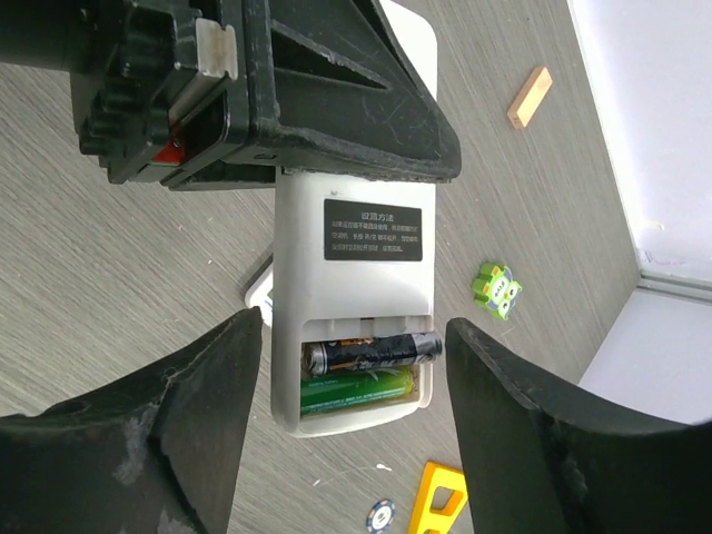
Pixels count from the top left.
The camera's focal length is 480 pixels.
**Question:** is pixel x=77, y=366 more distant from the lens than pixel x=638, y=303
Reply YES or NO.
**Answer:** NO.

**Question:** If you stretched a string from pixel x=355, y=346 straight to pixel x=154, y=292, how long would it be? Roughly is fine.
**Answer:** 0.25m

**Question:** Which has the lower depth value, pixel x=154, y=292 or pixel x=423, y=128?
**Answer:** I'd say pixel x=423, y=128.

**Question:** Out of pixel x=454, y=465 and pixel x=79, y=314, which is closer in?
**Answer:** Should be pixel x=79, y=314.

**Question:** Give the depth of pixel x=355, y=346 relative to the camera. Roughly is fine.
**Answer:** The camera is 0.14m from pixel x=355, y=346.

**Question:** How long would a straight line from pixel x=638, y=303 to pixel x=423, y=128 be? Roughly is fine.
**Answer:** Close to 0.87m.

